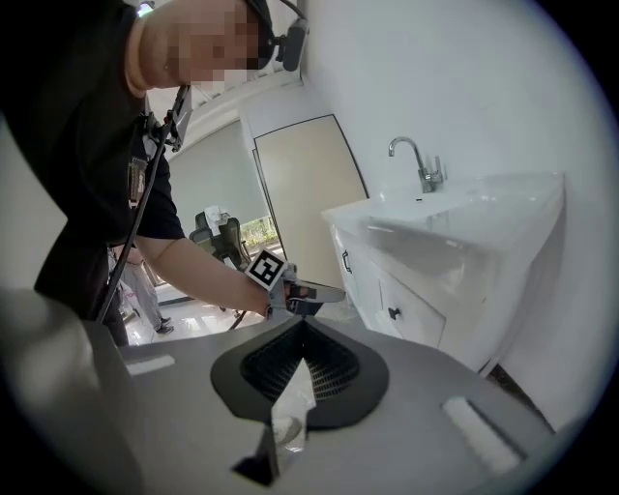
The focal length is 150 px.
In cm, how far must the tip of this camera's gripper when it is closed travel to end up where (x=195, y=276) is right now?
23.1

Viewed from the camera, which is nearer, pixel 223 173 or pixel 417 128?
pixel 417 128

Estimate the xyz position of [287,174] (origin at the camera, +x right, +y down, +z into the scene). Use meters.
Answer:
(-0.179, -0.687, 1.351)

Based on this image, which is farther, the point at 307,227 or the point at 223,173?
the point at 223,173

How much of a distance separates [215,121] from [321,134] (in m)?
1.769

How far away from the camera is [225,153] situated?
191.1 cm

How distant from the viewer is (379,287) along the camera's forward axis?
1.270 ft

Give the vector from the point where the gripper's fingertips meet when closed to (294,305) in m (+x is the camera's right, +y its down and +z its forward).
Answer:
(-0.015, 0.069, 0.167)

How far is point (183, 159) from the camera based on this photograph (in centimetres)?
190.8

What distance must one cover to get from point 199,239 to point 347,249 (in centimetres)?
140.7

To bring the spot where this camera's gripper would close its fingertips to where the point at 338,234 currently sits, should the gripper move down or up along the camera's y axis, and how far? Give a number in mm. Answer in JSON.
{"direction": "up", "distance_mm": 109}

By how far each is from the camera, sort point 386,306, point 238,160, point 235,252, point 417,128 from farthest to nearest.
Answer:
1. point 238,160
2. point 235,252
3. point 417,128
4. point 386,306

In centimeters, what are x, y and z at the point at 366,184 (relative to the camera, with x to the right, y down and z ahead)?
(56.7, -56.6, 126.0)

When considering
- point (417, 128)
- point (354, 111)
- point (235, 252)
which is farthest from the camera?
point (235, 252)

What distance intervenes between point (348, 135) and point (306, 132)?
1.460 feet

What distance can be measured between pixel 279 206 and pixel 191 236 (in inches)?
36.64

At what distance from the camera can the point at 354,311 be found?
3.423 feet

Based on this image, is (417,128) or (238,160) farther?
(238,160)

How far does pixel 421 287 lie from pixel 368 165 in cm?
120.5

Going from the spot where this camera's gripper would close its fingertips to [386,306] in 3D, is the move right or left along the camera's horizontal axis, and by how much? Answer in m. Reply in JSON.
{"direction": "right", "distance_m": 0.236}

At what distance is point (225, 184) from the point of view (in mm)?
2020

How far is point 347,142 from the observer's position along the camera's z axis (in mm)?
1278

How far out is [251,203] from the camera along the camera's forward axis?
208.4cm

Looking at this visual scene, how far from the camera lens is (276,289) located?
0.805 ft

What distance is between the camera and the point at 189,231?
2.208m

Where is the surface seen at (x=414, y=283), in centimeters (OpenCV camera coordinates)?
(18.3, 6.7, 20.8)

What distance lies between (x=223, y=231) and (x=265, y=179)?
67.9cm
